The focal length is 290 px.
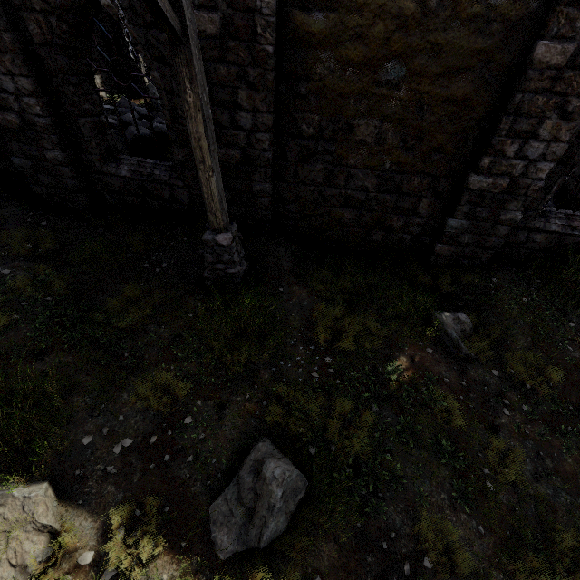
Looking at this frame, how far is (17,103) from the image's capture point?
5840 mm

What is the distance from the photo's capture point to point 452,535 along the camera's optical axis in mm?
3727

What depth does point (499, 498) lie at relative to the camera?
406cm

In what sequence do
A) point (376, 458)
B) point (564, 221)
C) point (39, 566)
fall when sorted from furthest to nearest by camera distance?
1. point (564, 221)
2. point (376, 458)
3. point (39, 566)

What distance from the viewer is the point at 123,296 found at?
5.65 m

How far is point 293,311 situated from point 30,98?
6681 mm

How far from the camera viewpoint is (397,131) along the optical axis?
560cm

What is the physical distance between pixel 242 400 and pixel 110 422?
1833mm

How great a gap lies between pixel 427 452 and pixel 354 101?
6068mm

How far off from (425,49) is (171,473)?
7369 mm

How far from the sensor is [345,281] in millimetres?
6570

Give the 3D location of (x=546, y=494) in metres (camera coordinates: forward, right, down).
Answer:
(4.32, 3.81, 3.04)

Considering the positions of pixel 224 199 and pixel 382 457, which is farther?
pixel 224 199

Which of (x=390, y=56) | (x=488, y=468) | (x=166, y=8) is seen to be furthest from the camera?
(x=390, y=56)

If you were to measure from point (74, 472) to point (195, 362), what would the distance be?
2062 mm

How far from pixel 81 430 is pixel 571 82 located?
8730 mm

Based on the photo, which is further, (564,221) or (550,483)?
(564,221)

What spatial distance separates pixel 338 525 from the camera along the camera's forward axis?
375 cm

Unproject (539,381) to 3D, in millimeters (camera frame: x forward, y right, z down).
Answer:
(5359, 4614, 1683)

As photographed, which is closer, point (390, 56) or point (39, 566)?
point (39, 566)

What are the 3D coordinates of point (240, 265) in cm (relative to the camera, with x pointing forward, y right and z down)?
(594, -101, -51)

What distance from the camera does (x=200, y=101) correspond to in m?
3.93

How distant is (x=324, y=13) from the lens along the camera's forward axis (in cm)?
460
